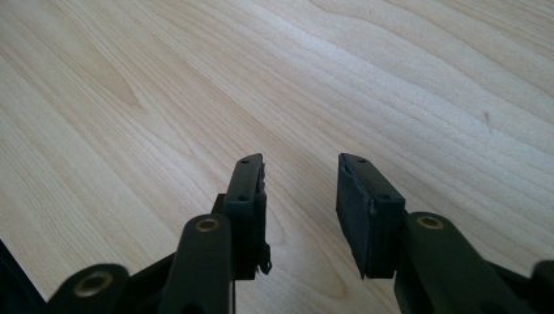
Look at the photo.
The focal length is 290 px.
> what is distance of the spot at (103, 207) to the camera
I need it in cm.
around 16.4 cm
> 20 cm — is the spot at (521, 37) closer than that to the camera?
yes
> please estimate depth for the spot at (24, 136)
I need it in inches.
around 7.4 in
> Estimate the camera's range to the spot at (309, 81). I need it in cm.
around 15.0 cm
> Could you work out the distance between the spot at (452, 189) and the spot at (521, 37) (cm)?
around 7.8 cm
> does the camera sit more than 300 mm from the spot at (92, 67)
no
